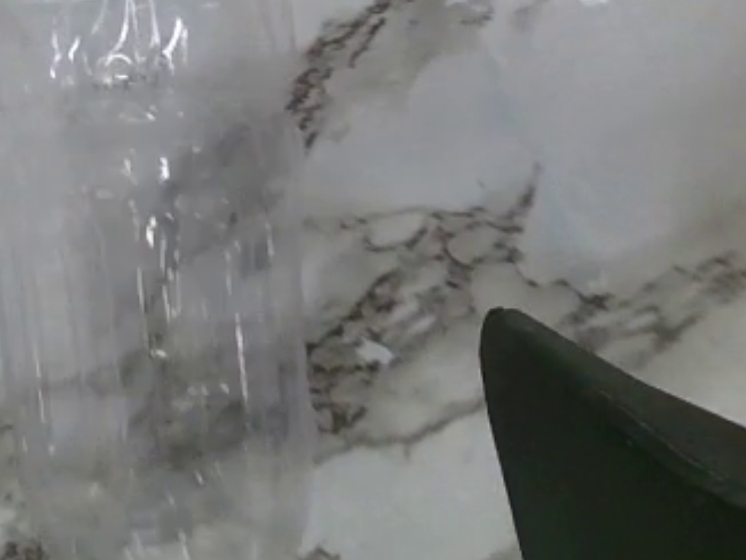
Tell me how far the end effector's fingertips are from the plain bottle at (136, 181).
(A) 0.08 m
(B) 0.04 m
(A)

